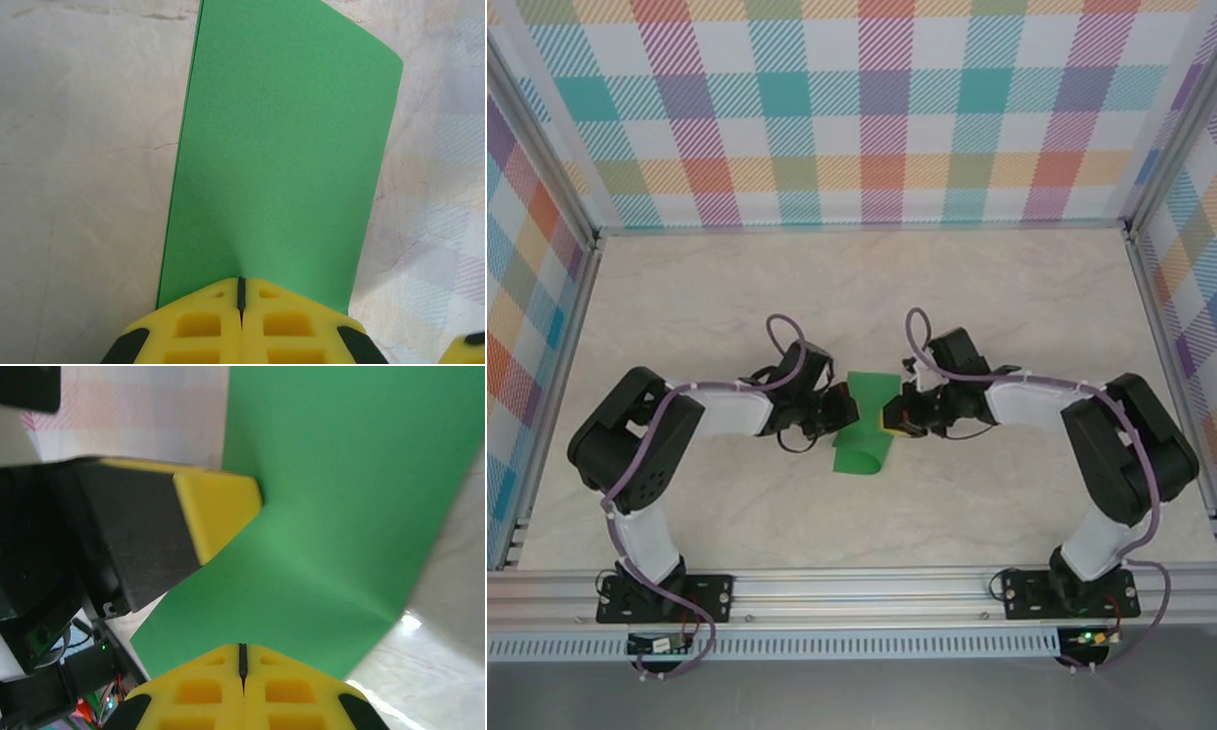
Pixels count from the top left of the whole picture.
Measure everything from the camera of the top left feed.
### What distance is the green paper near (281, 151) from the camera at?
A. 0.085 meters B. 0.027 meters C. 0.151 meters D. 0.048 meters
A

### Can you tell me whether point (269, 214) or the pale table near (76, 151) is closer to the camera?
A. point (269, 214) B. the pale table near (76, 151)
B

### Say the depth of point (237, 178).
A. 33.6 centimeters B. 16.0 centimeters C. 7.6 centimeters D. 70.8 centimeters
C

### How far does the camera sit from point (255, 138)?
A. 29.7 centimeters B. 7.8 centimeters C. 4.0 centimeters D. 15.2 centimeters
B

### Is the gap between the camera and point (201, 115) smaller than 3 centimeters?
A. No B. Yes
A

